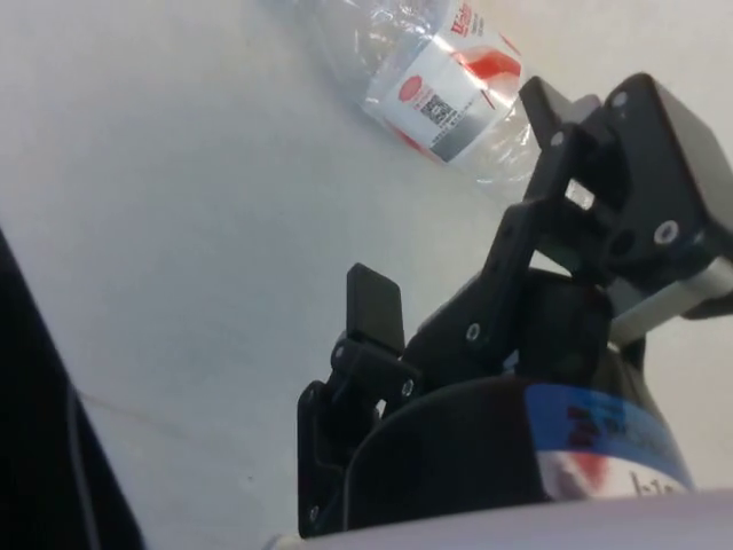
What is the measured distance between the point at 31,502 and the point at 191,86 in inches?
17.93

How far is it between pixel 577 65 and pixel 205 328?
11.88 inches

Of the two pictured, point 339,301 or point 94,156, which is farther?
point 339,301

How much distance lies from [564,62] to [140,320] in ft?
1.082

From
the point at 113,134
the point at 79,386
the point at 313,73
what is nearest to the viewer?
the point at 313,73

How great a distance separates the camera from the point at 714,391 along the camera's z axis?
51.1 centimetres

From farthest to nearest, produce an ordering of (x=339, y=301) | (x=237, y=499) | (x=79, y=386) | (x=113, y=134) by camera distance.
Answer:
(x=237, y=499), (x=79, y=386), (x=339, y=301), (x=113, y=134)

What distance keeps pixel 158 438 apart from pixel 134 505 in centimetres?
10.8

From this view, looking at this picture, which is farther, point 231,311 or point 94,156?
point 231,311

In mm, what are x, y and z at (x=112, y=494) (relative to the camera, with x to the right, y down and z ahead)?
(-232, 187, 635)

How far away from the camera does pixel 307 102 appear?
15.30 inches

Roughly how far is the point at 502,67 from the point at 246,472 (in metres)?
0.425

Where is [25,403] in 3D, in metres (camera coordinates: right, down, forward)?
(-0.276, 0.093, 0.566)

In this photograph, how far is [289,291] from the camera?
476 millimetres

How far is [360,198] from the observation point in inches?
16.78

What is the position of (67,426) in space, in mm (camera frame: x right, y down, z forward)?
(-243, 112, 565)

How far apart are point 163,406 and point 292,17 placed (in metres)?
0.332

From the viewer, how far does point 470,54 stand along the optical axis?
0.311 meters

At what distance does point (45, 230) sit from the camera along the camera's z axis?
456mm

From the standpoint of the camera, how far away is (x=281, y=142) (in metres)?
0.406

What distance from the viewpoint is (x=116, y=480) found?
2.061 feet

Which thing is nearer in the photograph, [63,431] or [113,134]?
[113,134]

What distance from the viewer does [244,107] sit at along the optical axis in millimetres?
393
